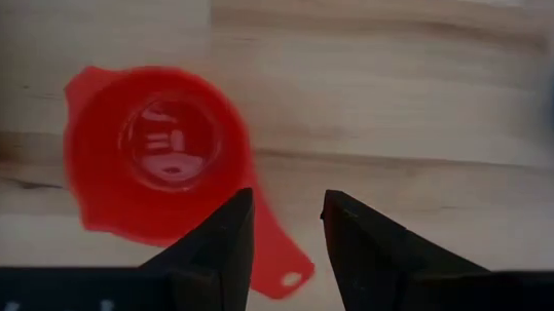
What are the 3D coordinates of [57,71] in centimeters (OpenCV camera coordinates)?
(-11.3, -4.3, 16.3)

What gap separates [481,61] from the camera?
0.199 metres

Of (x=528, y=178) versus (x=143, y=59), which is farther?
(x=528, y=178)

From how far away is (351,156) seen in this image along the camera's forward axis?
201 millimetres

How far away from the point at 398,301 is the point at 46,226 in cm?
19.5

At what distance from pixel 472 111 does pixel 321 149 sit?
0.096m

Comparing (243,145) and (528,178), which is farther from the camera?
(528,178)

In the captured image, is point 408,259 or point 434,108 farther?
point 434,108

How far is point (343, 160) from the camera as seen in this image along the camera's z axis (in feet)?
0.660

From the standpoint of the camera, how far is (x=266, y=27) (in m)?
0.175

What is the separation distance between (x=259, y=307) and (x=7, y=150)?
6.83 inches

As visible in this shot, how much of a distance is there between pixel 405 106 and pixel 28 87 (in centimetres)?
20.7

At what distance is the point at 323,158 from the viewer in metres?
0.199

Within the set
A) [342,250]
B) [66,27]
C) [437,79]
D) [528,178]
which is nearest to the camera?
[342,250]

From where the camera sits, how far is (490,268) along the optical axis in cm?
23.9

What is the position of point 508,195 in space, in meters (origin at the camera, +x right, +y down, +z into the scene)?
(0.153, 0.026, 0.226)

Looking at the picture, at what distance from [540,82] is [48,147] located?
28.9cm

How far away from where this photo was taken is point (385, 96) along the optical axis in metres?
0.195

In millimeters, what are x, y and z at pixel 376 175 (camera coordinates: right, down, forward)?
(61, 12, 207)

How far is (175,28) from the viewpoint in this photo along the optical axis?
6.59 inches

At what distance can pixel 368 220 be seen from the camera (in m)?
0.081

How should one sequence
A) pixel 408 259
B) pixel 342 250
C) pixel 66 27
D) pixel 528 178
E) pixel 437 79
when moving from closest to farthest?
pixel 408 259, pixel 342 250, pixel 66 27, pixel 437 79, pixel 528 178

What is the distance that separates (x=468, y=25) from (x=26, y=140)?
25.3cm
